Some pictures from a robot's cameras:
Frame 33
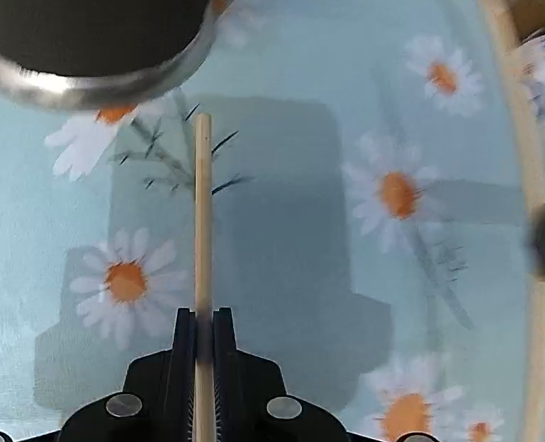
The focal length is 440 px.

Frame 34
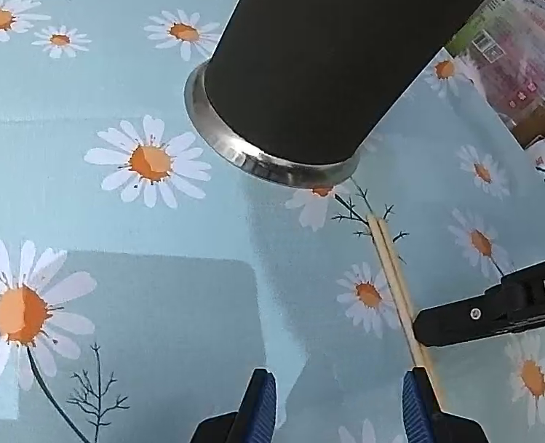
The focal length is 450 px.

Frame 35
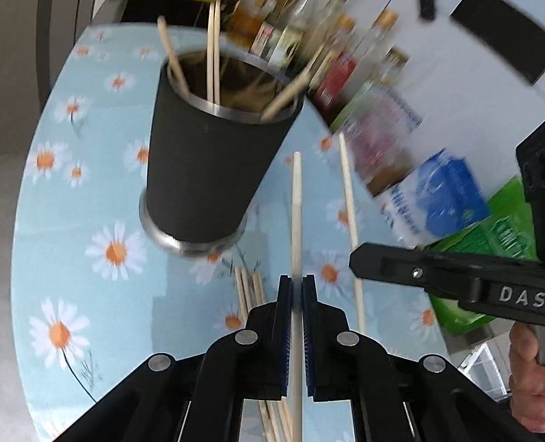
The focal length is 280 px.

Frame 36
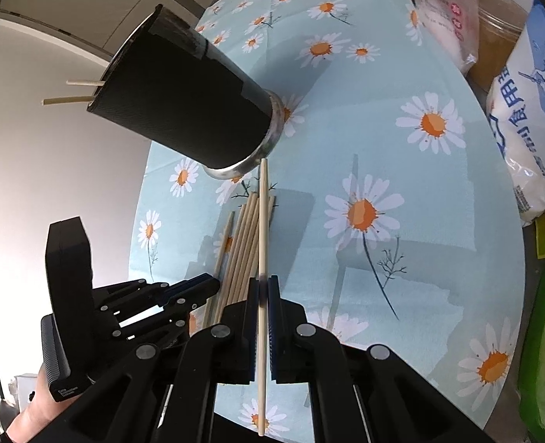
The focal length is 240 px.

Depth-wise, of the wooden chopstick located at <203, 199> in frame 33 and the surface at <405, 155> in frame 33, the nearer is the wooden chopstick located at <203, 199> in frame 33.
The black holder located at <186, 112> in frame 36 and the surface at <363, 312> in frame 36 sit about 199 millimetres from each other.
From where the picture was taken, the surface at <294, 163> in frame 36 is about 212 millimetres away.
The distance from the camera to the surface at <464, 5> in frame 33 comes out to 249 millimetres.
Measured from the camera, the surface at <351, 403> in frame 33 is 168 millimetres away.
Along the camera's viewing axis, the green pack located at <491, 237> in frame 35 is 277 millimetres out.
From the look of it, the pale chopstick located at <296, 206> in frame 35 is 147 millimetres from the camera.
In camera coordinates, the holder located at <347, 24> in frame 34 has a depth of 183 millimetres.
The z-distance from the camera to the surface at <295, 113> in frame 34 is 223 millimetres.
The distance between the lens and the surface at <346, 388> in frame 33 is 169 millimetres.
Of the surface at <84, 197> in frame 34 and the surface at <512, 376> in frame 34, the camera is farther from the surface at <512, 376> in frame 34.
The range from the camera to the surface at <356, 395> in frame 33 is 169 millimetres.
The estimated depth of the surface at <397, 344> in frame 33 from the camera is 183 millimetres.
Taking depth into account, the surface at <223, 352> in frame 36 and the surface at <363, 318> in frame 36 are 117 millimetres apart.
